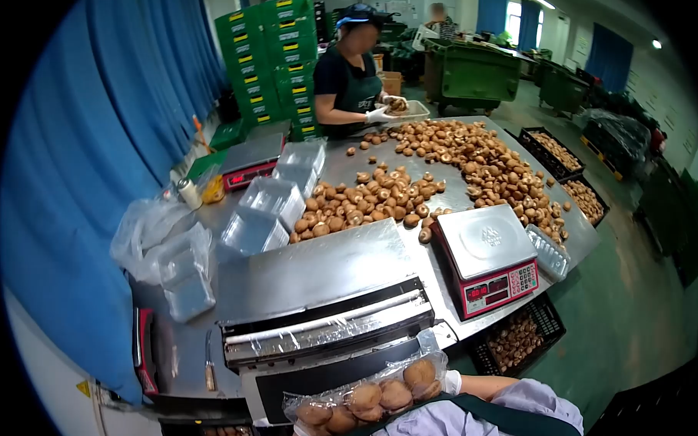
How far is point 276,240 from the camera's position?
0.67m

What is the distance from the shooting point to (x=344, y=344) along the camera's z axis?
1.431ft

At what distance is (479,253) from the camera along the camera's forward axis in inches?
23.11

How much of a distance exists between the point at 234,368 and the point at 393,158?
3.239 ft

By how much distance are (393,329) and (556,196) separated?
1.01 m

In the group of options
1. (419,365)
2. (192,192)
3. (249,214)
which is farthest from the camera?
(192,192)

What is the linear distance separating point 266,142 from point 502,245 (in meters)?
1.05

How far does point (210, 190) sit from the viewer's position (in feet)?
3.05

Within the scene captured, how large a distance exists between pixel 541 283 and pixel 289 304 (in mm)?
779

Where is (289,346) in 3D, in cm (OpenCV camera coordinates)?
(-12.7, 26.6, 42.8)

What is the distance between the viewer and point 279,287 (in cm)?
52.3

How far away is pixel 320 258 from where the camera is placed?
56.1 cm

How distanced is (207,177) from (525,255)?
48.16 inches

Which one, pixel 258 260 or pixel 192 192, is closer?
pixel 258 260

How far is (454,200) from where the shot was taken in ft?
2.76

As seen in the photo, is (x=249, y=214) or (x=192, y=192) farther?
(x=192, y=192)

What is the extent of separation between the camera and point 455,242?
618mm

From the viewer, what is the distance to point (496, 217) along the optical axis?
2.111 ft

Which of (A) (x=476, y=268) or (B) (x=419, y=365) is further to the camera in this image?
(A) (x=476, y=268)

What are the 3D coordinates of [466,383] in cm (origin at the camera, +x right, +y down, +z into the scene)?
(20.0, 28.5, 29.6)

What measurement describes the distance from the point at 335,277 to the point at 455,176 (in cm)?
68.6

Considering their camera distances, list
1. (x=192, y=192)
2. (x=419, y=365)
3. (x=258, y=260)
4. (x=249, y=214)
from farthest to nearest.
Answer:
(x=192, y=192)
(x=249, y=214)
(x=258, y=260)
(x=419, y=365)

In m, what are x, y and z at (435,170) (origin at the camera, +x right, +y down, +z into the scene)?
(0.363, -0.203, 0.942)
